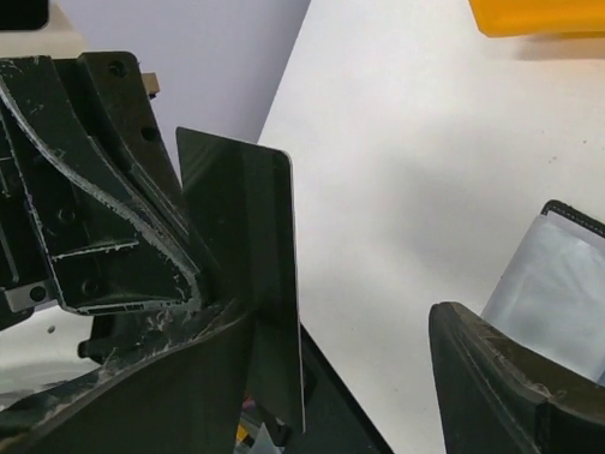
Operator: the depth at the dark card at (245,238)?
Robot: About 146 millimeters.
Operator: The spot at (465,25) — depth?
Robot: Maybe 356 millimeters.
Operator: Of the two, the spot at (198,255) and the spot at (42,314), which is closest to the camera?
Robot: Looks like the spot at (198,255).
